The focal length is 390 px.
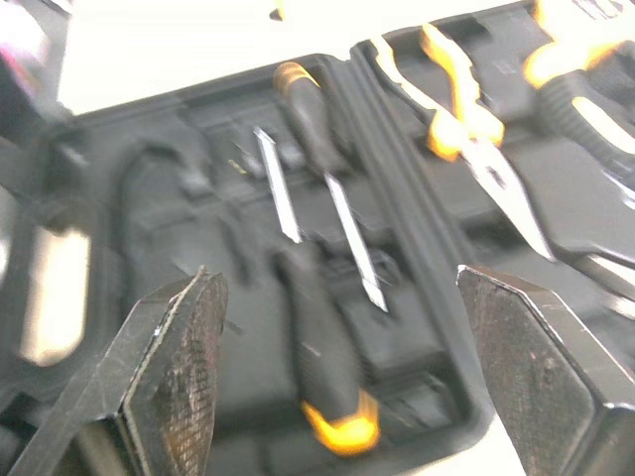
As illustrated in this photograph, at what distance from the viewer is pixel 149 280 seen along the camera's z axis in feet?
0.62

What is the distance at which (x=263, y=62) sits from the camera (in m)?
0.29

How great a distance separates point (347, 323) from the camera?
0.522 feet

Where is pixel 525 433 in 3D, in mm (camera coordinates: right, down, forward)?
(37, 35, 71)

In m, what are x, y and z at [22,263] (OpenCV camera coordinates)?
(-0.140, 0.010, 0.182)

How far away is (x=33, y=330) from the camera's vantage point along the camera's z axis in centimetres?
17.0

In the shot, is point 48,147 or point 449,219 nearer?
point 449,219

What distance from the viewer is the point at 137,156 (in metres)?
0.23

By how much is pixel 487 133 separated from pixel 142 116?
0.653 ft

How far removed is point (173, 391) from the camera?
0.202 feet

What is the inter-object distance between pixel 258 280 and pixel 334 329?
0.140 feet

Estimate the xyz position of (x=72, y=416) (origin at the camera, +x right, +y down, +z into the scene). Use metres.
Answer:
(-0.034, 0.024, 0.053)

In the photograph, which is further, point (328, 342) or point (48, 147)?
point (48, 147)

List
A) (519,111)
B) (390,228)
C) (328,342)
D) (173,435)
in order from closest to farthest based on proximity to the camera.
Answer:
(173,435), (328,342), (390,228), (519,111)

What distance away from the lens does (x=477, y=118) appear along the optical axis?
20.1 cm

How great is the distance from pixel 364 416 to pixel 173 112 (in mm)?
202

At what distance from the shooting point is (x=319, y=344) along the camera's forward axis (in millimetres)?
150

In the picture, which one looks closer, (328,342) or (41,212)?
(328,342)

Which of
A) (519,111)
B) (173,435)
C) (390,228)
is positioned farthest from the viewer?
(519,111)

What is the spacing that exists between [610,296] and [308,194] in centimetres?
13.7

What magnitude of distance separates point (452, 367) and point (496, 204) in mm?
78

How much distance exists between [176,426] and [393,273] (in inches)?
4.87

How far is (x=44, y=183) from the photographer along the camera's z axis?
0.699 feet
